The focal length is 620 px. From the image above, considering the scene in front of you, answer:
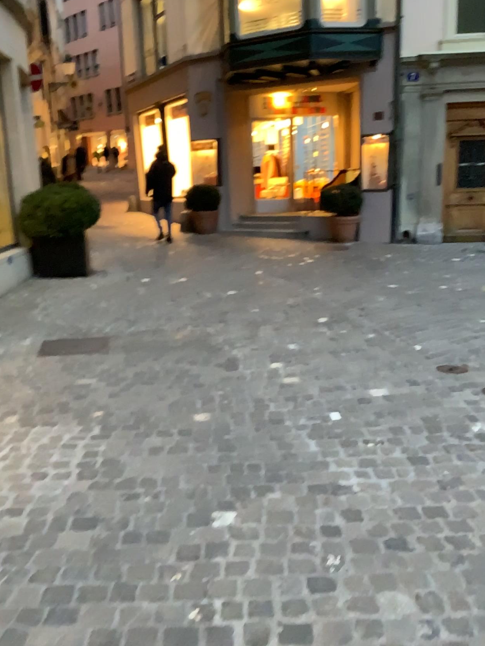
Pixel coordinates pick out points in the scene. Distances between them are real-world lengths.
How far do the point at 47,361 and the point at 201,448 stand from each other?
5.97ft

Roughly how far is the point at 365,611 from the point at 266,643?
1.05 ft

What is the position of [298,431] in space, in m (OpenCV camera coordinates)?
(0.28, 0.55, 3.17)

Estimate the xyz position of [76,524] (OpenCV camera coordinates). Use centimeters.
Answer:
(-62, 75, 234)

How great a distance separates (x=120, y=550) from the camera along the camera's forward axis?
218 centimetres

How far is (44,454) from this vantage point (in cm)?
293

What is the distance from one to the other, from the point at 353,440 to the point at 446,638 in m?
1.35

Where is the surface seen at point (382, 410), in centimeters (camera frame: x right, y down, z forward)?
(77, 49, 342)

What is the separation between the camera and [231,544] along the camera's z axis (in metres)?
2.22

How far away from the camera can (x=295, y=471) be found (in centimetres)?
275

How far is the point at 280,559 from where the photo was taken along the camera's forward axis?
2125 millimetres

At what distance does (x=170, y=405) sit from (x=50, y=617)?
173 centimetres

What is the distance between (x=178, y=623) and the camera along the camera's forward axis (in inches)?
72.1

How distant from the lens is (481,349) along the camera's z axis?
4458 mm

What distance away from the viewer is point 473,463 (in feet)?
9.14

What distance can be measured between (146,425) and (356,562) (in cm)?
148

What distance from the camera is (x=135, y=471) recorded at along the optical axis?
2.75m
